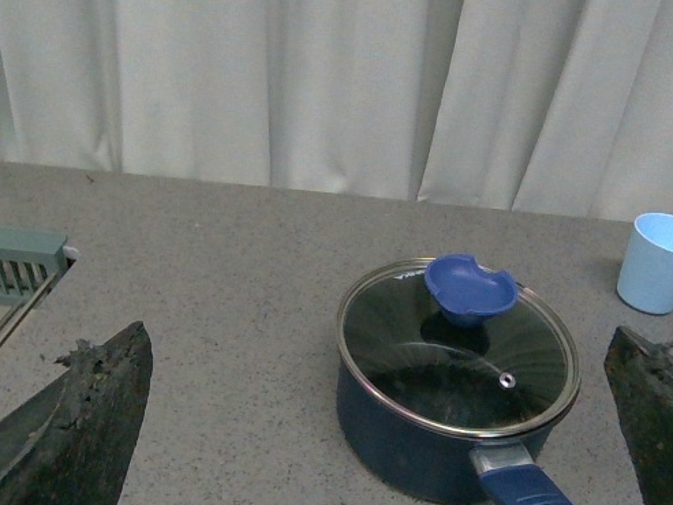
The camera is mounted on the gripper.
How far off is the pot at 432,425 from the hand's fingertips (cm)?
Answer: 24.3
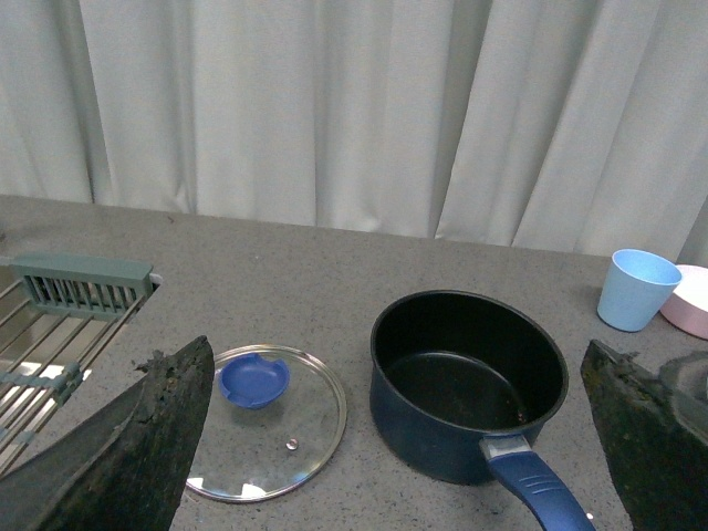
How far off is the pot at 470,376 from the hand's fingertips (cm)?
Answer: 38.8
